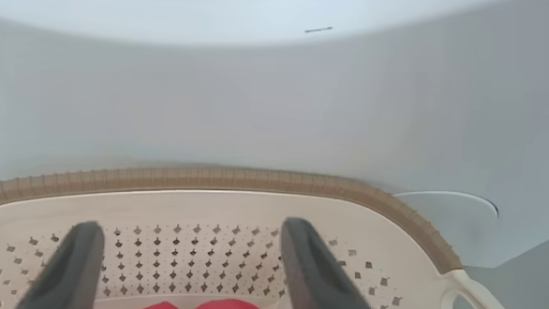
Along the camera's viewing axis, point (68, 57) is 8.2in out.
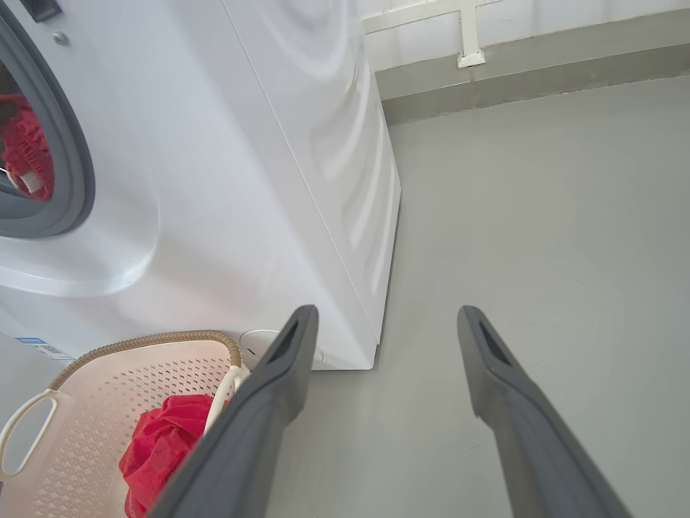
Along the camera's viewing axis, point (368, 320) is 18.6in out.
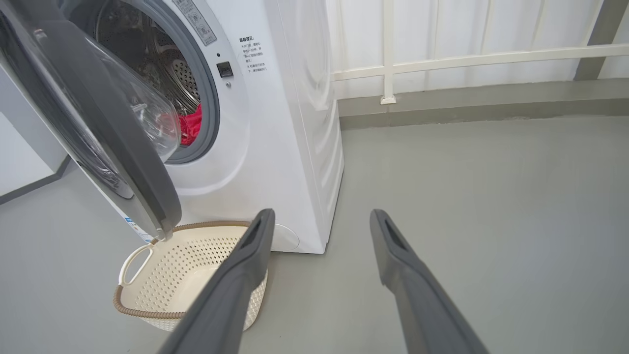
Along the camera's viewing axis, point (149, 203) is 11.2in out.
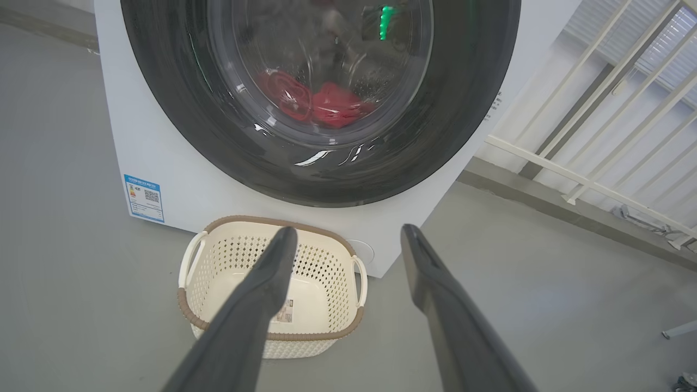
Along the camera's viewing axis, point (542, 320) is 32.4in out.
